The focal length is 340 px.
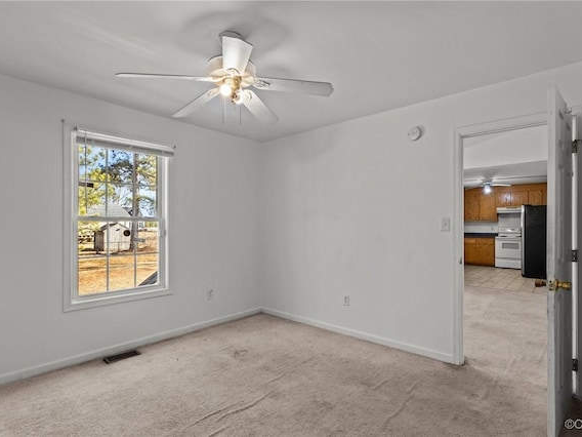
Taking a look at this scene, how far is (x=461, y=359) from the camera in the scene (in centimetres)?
293

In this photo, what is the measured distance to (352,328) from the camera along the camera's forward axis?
12.1 ft

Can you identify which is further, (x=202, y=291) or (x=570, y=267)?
(x=202, y=291)

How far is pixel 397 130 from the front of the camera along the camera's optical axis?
132 inches

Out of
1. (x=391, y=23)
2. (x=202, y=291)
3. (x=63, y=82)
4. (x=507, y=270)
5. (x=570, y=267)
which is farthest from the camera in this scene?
(x=507, y=270)

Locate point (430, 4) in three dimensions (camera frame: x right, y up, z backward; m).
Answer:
(0.74, 1.12, -1.75)

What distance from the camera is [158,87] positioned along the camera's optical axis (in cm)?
290

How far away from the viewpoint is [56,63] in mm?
2476

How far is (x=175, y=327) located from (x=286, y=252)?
62.5 inches

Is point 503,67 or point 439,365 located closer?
point 503,67

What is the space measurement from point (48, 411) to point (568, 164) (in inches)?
150

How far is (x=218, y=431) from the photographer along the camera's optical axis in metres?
2.03

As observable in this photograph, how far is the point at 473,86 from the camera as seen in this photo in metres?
2.78

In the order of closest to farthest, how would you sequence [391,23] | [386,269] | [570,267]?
[391,23] < [570,267] < [386,269]

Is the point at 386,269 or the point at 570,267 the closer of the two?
the point at 570,267

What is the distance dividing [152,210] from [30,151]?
117cm

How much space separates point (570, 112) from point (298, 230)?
2.88 meters

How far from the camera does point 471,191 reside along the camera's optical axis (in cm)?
913

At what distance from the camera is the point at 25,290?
9.20 ft

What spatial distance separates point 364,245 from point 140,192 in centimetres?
244

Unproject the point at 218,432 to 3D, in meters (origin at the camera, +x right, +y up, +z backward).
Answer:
(-0.43, -1.27, -2.02)

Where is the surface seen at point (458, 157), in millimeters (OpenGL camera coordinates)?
(1487, 540, -2937)

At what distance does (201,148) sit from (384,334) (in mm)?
2940
